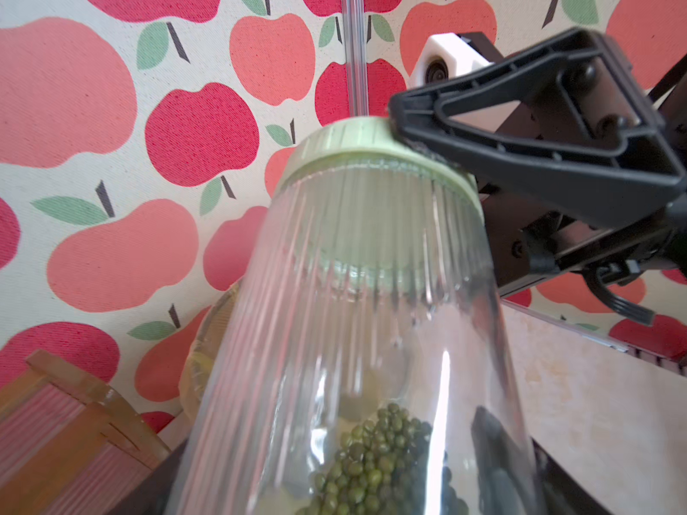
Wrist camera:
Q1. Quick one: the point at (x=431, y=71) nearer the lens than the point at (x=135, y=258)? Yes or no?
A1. Yes

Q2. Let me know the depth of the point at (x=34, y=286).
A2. 36.2 cm

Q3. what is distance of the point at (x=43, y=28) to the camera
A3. 32.3 cm

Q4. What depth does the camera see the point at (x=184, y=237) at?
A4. 49.0 cm

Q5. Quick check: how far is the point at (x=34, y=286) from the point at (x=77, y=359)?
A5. 11.0 cm

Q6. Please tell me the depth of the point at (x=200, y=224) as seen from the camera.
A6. 50.6 cm

